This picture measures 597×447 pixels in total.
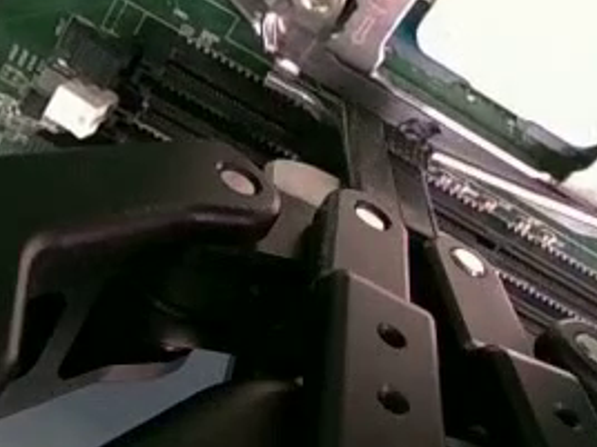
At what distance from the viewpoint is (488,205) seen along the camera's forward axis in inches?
6.55

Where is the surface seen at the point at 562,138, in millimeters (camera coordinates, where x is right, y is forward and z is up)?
(45, 149, 14)

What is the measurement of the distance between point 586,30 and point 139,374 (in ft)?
0.285

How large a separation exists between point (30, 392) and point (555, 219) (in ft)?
0.357

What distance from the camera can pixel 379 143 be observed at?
14.7cm

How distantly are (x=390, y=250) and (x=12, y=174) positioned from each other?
1.89 inches

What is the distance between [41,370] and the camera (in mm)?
93

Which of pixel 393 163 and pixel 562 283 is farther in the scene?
pixel 562 283

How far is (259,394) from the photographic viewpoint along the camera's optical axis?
0.287ft

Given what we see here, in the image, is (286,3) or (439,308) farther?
(286,3)

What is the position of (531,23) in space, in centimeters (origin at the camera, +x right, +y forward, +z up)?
(3.7, 13.8, 3.2)

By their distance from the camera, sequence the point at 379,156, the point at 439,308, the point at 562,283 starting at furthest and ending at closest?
the point at 562,283 > the point at 379,156 > the point at 439,308

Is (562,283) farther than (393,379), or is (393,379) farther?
(562,283)

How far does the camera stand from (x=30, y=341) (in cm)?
9.2

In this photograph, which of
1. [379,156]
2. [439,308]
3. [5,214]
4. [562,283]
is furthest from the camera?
[562,283]

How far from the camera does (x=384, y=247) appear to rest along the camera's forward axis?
0.114 meters

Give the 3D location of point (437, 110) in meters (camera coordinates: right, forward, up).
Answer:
(0.024, 0.153, 0.020)

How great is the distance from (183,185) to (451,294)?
38 mm

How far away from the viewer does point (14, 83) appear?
0.161m

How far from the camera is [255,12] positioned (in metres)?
0.148

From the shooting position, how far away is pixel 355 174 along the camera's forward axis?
0.438ft

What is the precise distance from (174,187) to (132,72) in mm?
45

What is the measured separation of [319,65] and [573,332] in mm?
61
